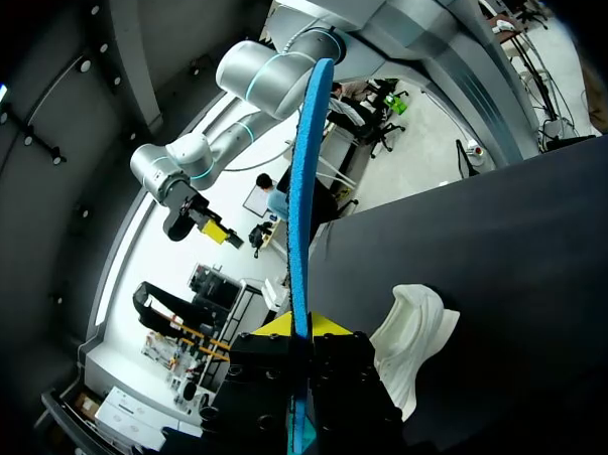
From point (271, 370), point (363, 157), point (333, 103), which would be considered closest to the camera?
point (271, 370)

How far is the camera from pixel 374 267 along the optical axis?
535 mm

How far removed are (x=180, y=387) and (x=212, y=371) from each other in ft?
2.02

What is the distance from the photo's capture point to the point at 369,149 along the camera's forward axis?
331.7cm

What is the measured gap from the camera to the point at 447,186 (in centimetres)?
42.1

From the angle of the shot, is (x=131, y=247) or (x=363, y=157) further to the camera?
(x=363, y=157)

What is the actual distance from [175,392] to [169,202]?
3.68 meters

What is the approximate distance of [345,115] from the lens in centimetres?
243.3

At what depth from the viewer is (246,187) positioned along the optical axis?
3.14m

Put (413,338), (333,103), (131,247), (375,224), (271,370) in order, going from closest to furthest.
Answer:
(271,370) < (413,338) < (375,224) < (333,103) < (131,247)

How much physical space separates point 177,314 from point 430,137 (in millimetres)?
3355

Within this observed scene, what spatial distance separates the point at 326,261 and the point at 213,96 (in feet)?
10.96

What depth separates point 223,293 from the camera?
2479 mm

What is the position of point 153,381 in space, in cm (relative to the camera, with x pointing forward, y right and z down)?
(217.1, -251.9, 256.0)

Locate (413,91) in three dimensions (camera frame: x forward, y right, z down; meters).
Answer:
(2.755, 1.891, -2.363)

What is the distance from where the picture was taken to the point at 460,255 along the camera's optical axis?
1.025 ft

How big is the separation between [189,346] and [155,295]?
90.5 centimetres

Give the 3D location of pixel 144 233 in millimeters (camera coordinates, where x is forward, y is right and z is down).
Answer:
(2551, -2391, 70)

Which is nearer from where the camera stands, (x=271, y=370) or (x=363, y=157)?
(x=271, y=370)

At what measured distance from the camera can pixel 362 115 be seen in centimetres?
240.3

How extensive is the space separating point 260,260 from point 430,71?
298.3 centimetres

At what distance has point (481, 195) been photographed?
0.31m

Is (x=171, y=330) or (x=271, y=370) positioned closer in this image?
(x=271, y=370)
